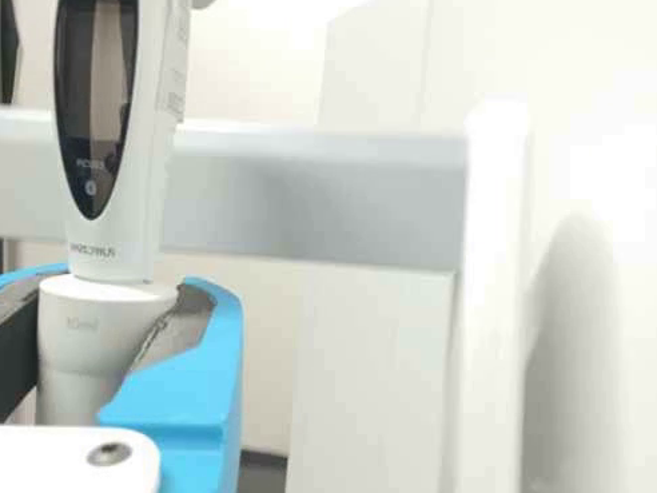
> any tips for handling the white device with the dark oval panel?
Keep it upright and avoid pressing on the dark panel or knocking it against the frame.
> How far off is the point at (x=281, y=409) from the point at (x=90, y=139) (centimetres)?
97.5 centimeters.
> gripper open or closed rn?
It looks closed around the lower part of the white device.
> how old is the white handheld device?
Can't tell from the photo.
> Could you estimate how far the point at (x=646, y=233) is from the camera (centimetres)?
20.9 centimeters.
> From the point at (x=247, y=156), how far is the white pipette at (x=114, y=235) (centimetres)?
11.0 centimeters.
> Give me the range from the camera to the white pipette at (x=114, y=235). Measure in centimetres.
10.9 centimeters.
